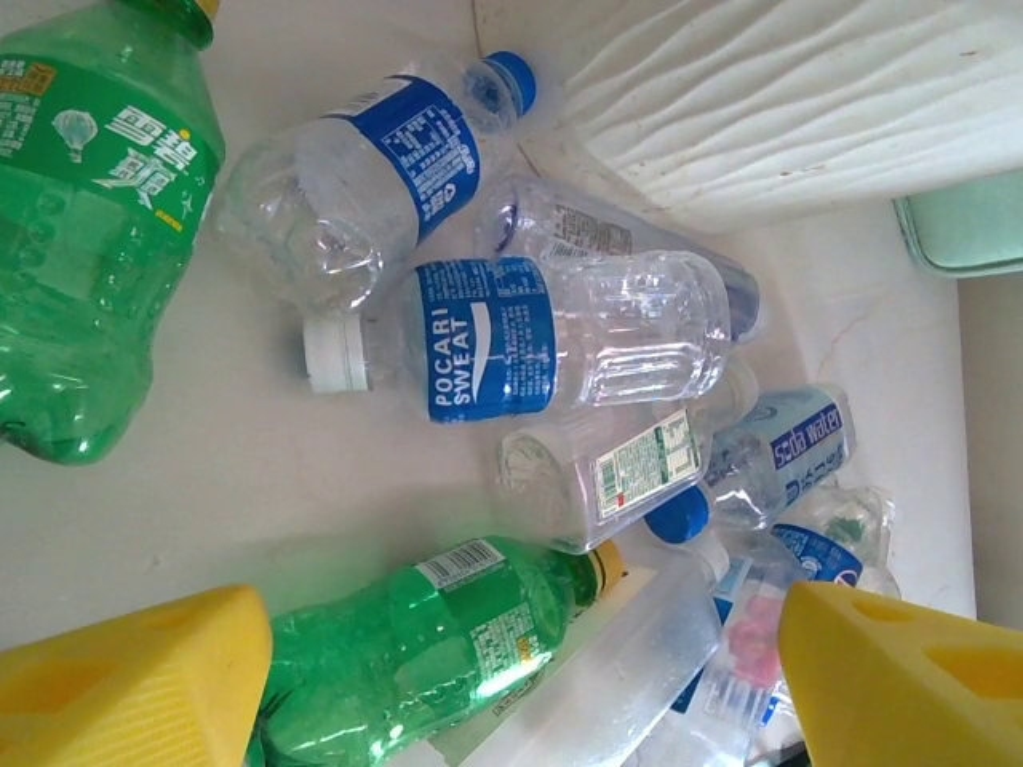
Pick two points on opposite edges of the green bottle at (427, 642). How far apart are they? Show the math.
True size ~ 5.5 cm
Edge pixels: (399, 571), (458, 721)
Size in the image = sqrt((458 - 399)**2 + (721 - 571)**2) = 161 px
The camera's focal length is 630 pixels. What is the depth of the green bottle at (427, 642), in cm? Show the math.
Distance = focal length * true size / size in the image = 630 * 5.5 / 161 = 21.5 cm
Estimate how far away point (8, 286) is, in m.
0.15
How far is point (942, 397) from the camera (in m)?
0.62
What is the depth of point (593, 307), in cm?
23.1
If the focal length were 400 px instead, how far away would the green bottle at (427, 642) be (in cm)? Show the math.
Distance = focal length * true size / size in the image = 400 * 5.5 / 161 = 13.7 cm
